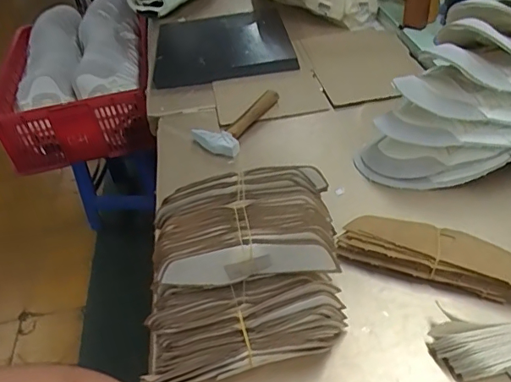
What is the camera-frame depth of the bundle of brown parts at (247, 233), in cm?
54.6
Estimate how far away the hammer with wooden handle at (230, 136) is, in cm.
86.1
